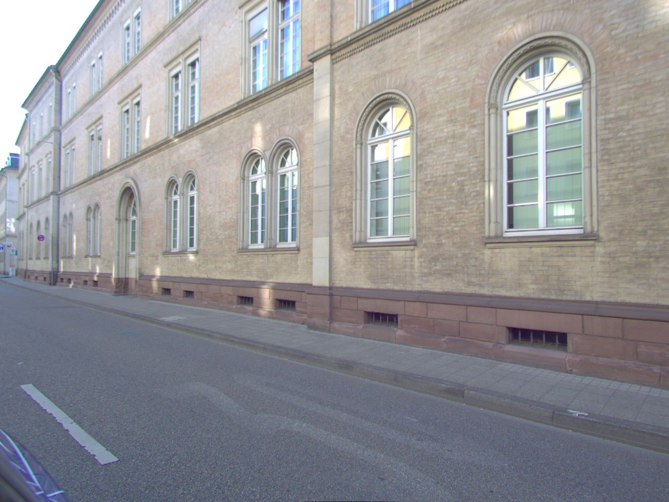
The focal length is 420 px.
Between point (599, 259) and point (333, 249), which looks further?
point (333, 249)

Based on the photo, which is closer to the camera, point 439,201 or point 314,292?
point 439,201

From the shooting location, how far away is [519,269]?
6015 mm

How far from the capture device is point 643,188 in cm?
495

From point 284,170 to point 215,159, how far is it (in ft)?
11.2

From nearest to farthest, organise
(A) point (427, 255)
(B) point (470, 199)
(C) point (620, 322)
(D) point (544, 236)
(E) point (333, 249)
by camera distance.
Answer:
(C) point (620, 322) → (D) point (544, 236) → (B) point (470, 199) → (A) point (427, 255) → (E) point (333, 249)

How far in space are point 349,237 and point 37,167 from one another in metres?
33.7

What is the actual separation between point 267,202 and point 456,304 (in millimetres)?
6197

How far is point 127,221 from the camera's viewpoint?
20044mm

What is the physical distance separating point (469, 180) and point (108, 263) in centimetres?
1932

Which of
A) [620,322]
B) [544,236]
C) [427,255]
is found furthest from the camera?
[427,255]

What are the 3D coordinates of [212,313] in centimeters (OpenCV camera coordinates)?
(-349, 173, 1212)

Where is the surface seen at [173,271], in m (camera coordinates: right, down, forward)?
(-5.78, 0.72, 15.31)

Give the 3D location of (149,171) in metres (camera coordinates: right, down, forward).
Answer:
(-7.45, -3.14, 17.21)

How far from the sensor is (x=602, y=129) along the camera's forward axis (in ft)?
17.2

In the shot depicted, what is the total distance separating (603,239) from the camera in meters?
5.20

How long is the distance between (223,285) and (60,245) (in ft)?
69.9

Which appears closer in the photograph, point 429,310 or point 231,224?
point 429,310

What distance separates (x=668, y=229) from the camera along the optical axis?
476 centimetres

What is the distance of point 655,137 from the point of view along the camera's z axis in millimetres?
4852

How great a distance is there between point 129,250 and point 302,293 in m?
13.5

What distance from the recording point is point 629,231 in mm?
5050

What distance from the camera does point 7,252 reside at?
54.0m
